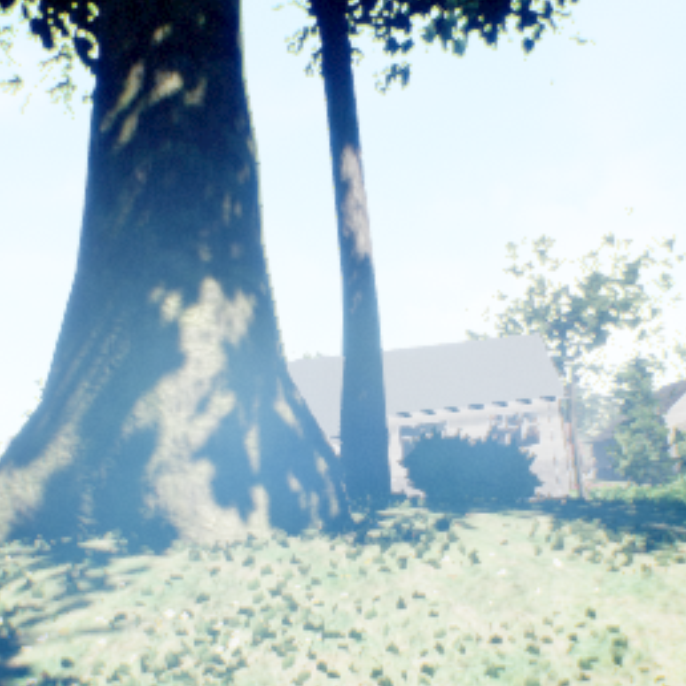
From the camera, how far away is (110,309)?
30.1 ft

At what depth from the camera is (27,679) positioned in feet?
19.8

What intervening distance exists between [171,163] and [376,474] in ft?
21.8

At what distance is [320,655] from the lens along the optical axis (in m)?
5.89

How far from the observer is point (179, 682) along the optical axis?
18.6 ft

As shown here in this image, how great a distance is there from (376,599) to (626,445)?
70493 millimetres

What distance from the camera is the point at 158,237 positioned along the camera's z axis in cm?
907

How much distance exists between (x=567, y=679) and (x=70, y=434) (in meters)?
5.96

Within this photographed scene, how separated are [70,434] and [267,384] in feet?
7.23

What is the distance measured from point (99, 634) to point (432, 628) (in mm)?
2613

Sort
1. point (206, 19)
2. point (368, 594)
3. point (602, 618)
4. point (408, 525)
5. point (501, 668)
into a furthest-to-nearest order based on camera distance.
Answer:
point (206, 19) > point (408, 525) > point (368, 594) > point (602, 618) > point (501, 668)

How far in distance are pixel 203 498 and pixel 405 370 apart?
42.7 metres

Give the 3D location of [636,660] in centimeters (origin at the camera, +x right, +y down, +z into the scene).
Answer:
(203, 221, 577)

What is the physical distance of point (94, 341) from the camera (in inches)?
365

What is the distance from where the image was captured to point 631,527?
9503mm

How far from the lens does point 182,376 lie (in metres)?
8.81

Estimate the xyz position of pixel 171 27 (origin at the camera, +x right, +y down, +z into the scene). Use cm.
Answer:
(-188, -343, 953)

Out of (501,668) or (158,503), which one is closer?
(501,668)

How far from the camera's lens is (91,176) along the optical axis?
9.62 metres

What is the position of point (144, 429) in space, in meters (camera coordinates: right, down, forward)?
(-2.04, 0.91, 8.72)

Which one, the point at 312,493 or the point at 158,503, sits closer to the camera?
the point at 158,503

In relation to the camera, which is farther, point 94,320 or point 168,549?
point 94,320

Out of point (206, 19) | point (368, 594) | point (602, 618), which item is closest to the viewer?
point (602, 618)
